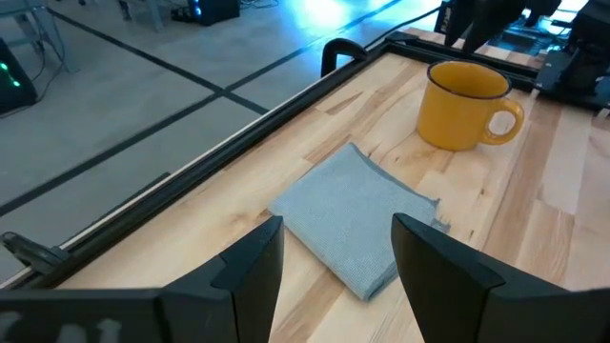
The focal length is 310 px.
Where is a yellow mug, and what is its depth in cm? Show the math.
Position in the image: (471, 85)
Endpoints: (466, 148), (480, 65)
Apparent span = √((480 - 466)² + (148 - 65)²) = 84 px
Actual span ≈ 12.8 cm
Depth = focal length × actual span / apparent span = 310 × 12.8 / 84 = 47.2 cm
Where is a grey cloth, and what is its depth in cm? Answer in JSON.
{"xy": [337, 206], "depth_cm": 36.3}
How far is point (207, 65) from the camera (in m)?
2.669
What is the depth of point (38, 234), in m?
1.389
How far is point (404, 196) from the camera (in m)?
0.380
